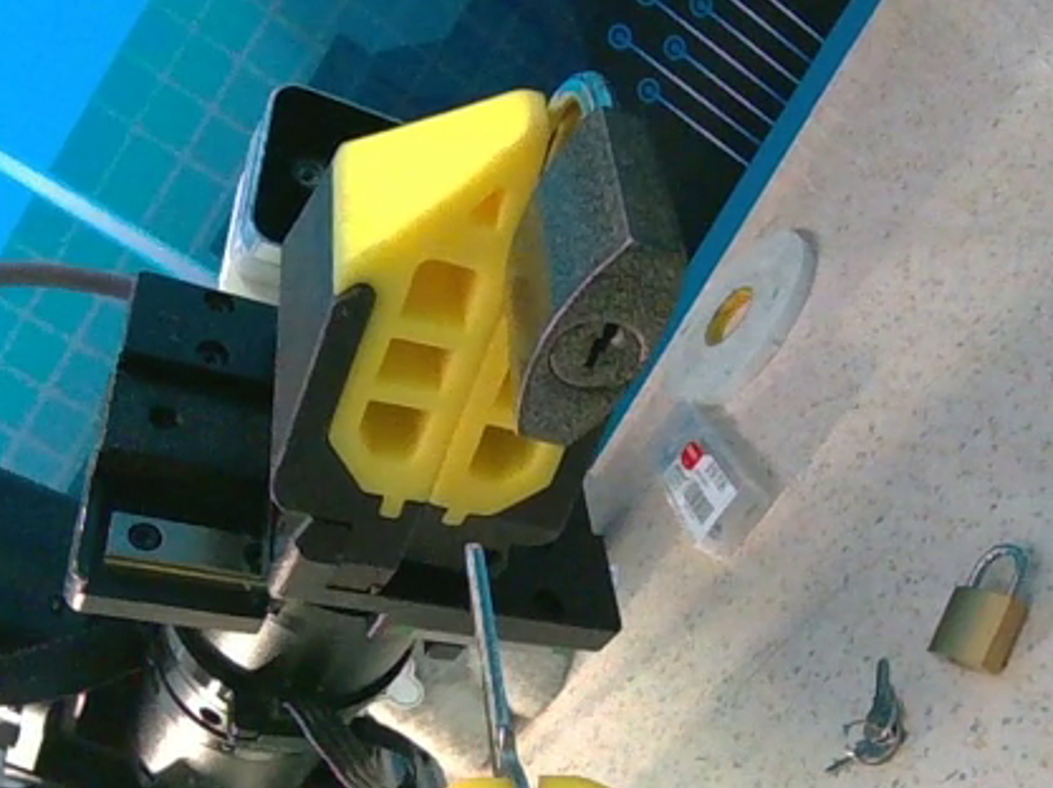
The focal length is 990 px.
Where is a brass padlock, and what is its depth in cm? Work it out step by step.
Position in the image: (986, 609)
Opposite edges: (955, 590), (1024, 620)
Span in the image = sqrt((1024 - 955)^2 + (620 - 590)^2) = 75 px
Physical span ≈ 2.2 cm
Depth = focal length * physical span / span in the image = 990 * 2.2 / 75 = 29.0 cm
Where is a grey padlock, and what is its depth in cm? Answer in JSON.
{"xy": [602, 266], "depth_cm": 10.6}
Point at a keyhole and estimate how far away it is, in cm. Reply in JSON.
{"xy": [587, 349], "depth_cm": 11.5}
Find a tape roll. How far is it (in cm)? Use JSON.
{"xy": [763, 304], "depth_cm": 56.2}
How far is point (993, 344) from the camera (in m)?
0.387
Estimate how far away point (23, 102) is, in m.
0.632
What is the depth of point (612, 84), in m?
0.722
